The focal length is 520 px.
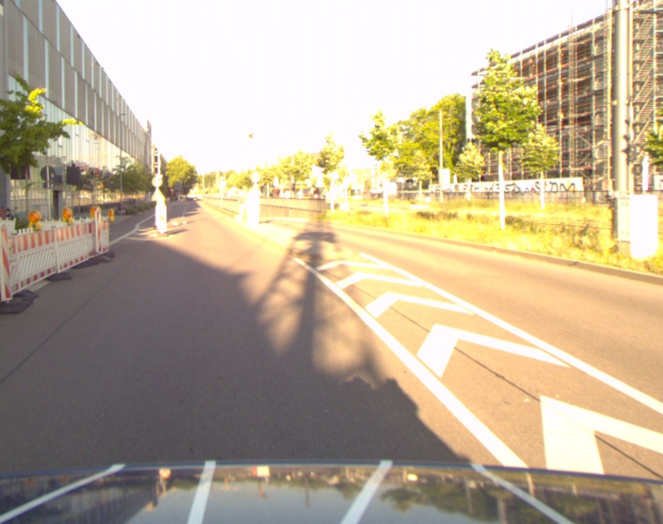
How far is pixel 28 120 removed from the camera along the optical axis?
1752cm

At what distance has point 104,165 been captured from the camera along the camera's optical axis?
5719 cm

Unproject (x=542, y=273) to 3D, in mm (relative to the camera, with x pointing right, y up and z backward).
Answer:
(3797, -152, -11191)

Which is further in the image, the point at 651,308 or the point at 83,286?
the point at 83,286

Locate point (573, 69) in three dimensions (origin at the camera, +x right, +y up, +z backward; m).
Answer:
(27.93, 23.46, -68.63)

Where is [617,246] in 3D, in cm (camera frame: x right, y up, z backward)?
(539, 40, -1191)

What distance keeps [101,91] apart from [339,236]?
4673 cm

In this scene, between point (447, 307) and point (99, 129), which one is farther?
point (99, 129)

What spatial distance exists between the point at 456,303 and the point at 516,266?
4.36 metres

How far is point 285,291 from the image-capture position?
9.08 m

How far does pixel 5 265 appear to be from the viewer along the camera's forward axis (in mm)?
6727

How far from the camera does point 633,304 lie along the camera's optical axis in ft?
27.7

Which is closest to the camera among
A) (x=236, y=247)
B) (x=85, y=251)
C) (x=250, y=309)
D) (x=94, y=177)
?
(x=250, y=309)

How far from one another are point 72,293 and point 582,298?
827cm

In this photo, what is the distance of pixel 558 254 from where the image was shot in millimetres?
12789

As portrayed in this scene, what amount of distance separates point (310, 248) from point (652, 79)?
5260cm

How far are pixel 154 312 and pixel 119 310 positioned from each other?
0.61 metres

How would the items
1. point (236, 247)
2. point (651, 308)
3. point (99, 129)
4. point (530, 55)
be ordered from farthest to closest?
point (530, 55) → point (99, 129) → point (236, 247) → point (651, 308)

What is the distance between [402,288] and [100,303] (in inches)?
199

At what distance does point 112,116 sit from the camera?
62.6 metres

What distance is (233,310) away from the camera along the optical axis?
297 inches

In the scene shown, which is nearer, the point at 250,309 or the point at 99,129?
the point at 250,309

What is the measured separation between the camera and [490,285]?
980 cm
